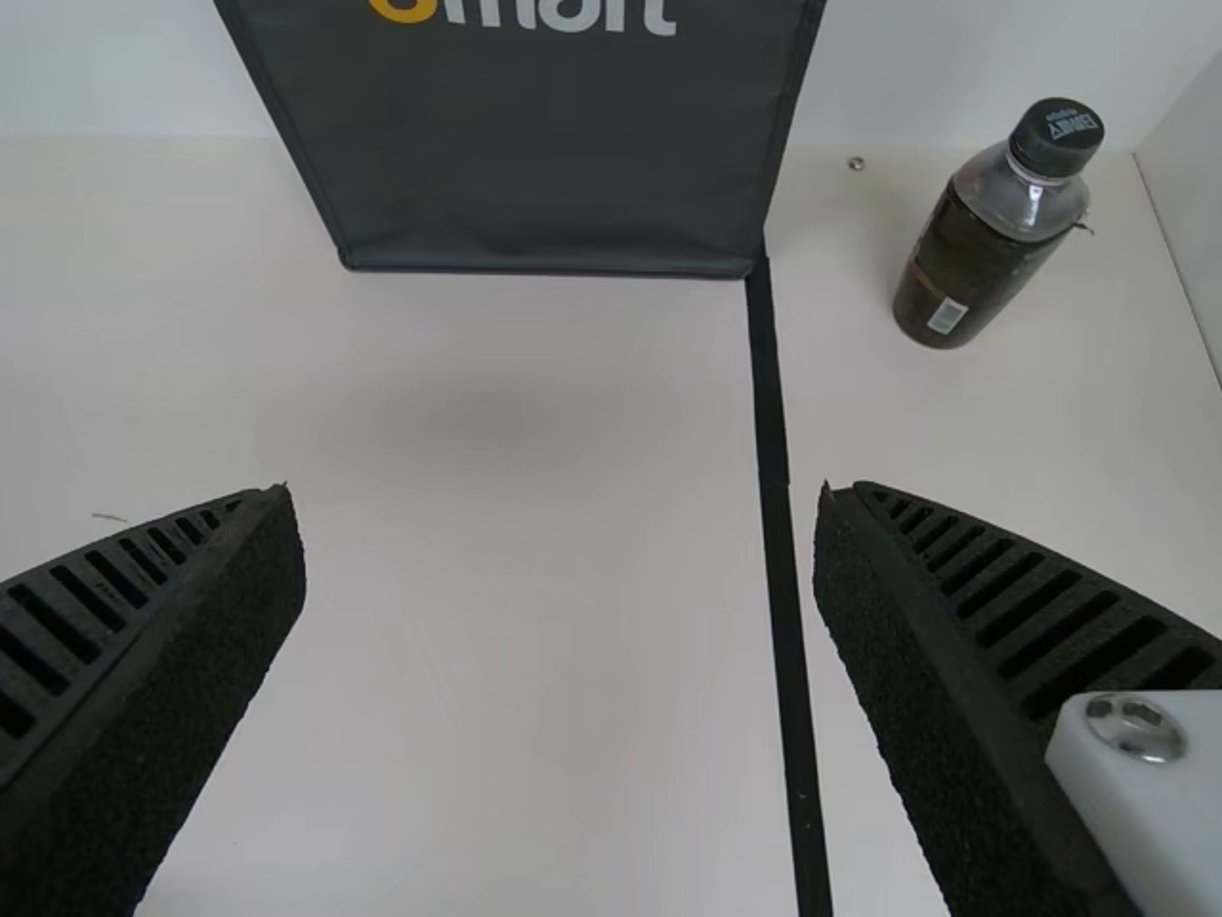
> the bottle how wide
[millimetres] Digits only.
72
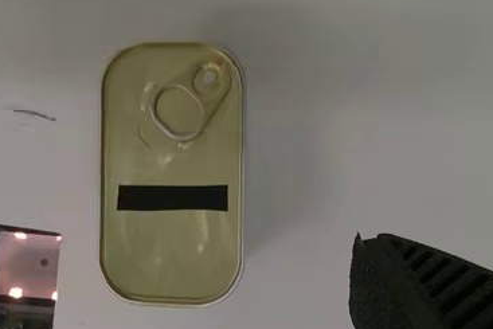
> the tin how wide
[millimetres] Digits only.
55
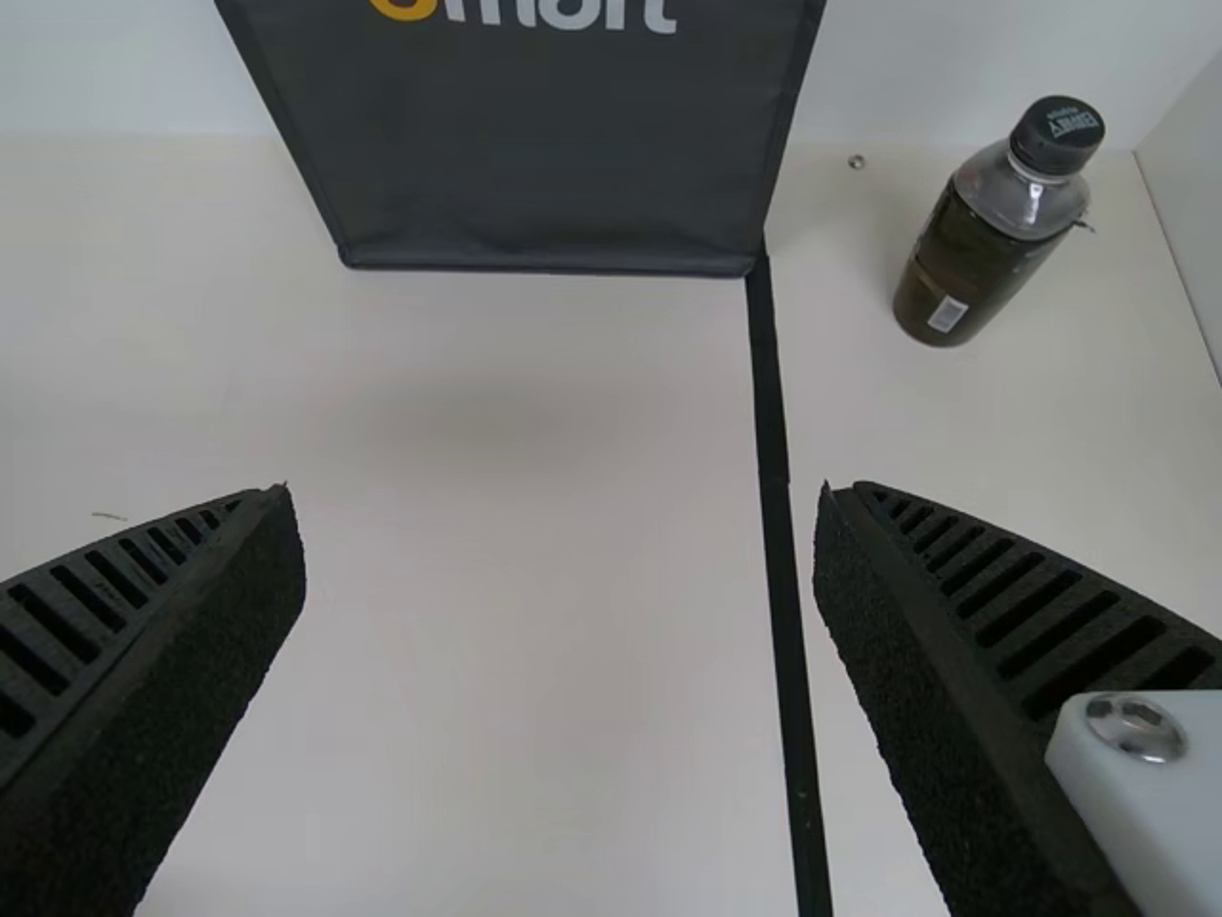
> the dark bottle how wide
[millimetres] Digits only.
72
